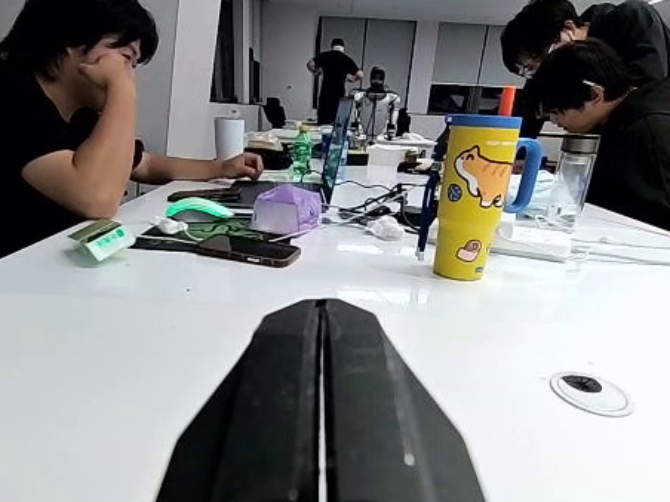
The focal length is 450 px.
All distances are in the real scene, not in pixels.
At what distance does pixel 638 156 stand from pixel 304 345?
1.432 meters

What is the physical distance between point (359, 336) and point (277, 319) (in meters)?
0.016

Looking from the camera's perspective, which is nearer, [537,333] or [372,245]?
[537,333]

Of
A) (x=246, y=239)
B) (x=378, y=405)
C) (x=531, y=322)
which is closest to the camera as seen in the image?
(x=378, y=405)

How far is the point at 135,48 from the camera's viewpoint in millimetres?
901

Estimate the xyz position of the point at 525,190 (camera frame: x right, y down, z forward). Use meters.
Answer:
(0.261, -0.082, 0.639)

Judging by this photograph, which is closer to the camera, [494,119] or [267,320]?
[267,320]

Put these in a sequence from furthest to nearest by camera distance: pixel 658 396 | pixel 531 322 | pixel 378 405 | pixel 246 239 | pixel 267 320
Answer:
1. pixel 246 239
2. pixel 531 322
3. pixel 658 396
4. pixel 267 320
5. pixel 378 405

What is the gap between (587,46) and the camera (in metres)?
1.326

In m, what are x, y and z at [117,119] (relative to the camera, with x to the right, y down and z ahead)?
(-0.394, -0.238, 0.818)

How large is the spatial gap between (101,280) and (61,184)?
34.8 centimetres

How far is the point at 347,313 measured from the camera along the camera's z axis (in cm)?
8.5

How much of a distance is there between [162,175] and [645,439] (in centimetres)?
119.4

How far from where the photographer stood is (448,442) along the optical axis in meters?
0.059

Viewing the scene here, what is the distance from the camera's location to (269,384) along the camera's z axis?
2.56 inches

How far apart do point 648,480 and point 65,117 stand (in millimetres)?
1020

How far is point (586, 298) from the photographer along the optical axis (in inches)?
22.57

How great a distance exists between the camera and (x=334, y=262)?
0.651 meters

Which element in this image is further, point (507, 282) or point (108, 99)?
point (108, 99)

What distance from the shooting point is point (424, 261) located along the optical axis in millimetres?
683

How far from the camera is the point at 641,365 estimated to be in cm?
41.7

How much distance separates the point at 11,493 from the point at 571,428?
1.174 feet

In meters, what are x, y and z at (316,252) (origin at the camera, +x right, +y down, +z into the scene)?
(-0.029, 0.003, 0.697)
